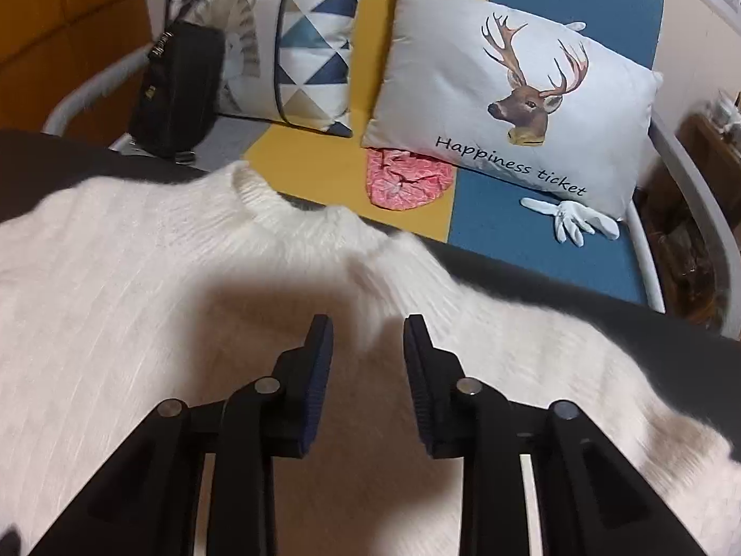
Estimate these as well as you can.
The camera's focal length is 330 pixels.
Operator: Quick check: is the pink fabric seen at (400,179) more than 20 centimetres wide?
Robot: no
Operator: with the black bag seen at (173,116) as reference, is the white garment seen at (117,298) up or down in the image
Robot: down
Operator: Looking at the black bag seen at (173,116), would the white garment seen at (117,298) have to come closer to the camera or go farther from it to end up there?
Robot: farther
Operator: If the gripper picked up the pink fabric seen at (400,179), would it bring it closer to the camera or farther from the camera to place it at the white garment seen at (117,298)?
Robot: closer
Operator: In the photo, does the pink fabric seen at (400,179) lie right or left of the white garment seen at (117,298)?
Robot: right
Operator: If the black bag seen at (173,116) stays put, which way does the pink fabric seen at (400,179) go to reach it, right or left?
Robot: left
Operator: In the displayed image, does the white garment seen at (117,298) lie down or up relative to the pink fabric seen at (400,179)?
Robot: down
